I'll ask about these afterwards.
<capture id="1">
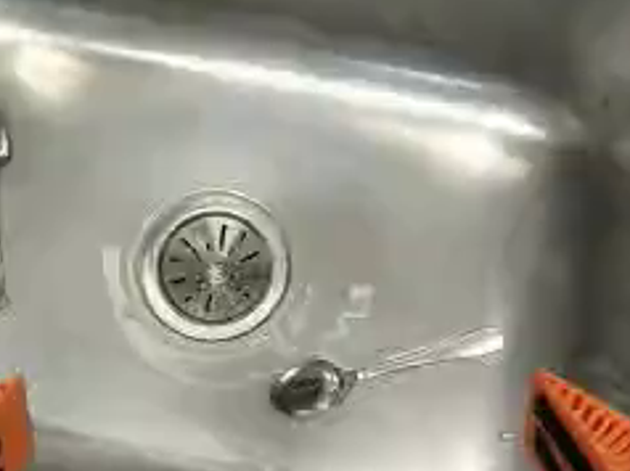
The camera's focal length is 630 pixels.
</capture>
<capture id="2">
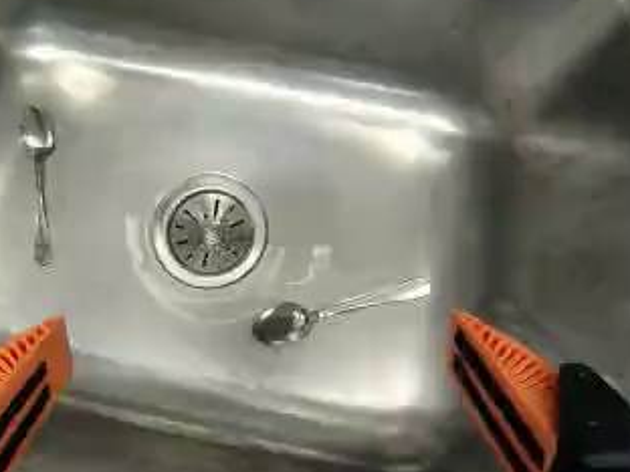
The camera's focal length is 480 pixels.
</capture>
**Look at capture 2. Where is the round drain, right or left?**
Left

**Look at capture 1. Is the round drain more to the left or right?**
Left

